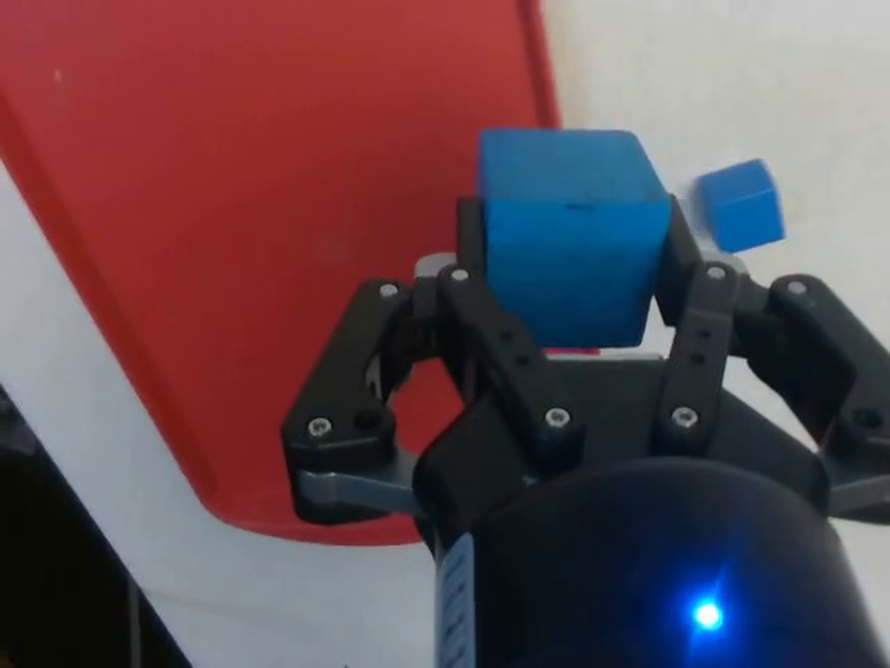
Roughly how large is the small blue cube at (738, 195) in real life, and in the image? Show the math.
Physical span ≈ 3.8 cm
Opposite edges: (730, 167), (753, 246)
Span in the image = √((753 − 730)² + (246 − 167)²) = 82 px
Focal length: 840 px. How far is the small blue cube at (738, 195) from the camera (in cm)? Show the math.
Distance from the camera = focal length × physical span ÷ span in the image = 840 × 3.8 ÷ 82 = 38.9 cm
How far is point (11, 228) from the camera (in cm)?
43.8
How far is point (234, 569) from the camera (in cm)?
59.8
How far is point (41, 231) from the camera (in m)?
0.438
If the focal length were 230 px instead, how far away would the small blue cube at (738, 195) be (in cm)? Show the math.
Distance from the camera = focal length × physical span ÷ span in the image = 230 × 3.8 ÷ 82 = 10.7 cm
